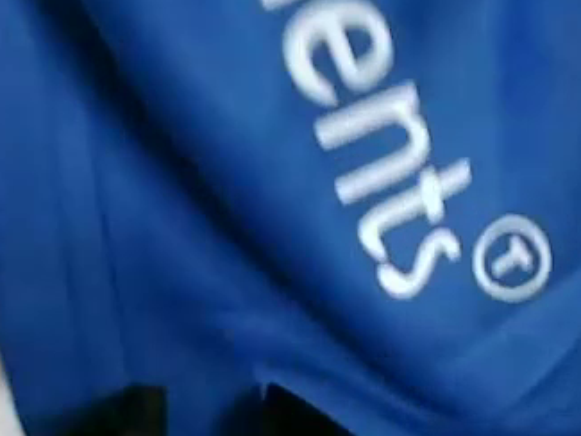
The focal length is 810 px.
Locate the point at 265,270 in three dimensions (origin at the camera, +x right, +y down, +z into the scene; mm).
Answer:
(-4, 9, 139)

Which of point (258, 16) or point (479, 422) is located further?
point (479, 422)

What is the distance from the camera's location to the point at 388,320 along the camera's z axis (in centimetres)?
14.0

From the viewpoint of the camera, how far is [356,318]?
13.9cm

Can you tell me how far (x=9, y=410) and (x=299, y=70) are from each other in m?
0.084

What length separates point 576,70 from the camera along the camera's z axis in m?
0.142

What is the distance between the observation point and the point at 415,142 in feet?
0.442

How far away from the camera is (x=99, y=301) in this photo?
13.4 cm

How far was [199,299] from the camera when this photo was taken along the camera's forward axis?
0.137 metres

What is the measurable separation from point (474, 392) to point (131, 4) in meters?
0.090

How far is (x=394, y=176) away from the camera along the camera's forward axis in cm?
13.5

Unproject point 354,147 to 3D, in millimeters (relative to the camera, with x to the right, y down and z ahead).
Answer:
(10, -11, 132)

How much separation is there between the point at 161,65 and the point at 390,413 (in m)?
0.076

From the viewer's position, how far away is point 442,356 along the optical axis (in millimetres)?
145

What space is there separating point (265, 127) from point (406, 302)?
0.040 metres

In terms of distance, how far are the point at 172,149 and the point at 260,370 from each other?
41 millimetres

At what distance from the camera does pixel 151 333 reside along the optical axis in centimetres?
13.7

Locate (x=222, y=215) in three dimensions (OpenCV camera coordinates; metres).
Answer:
(-0.011, 0.000, 0.134)
